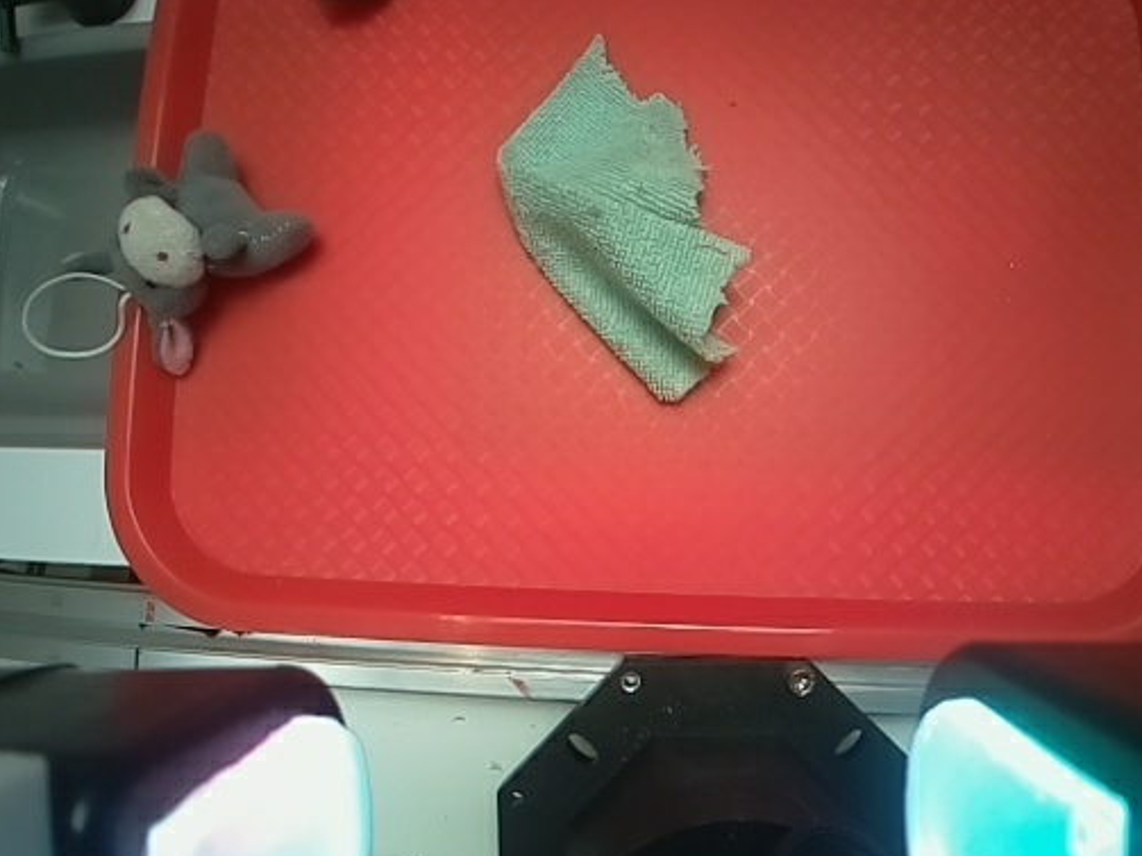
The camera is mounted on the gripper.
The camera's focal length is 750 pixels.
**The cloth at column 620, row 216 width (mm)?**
69 mm.

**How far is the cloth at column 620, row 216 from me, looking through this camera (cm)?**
25.0 cm.

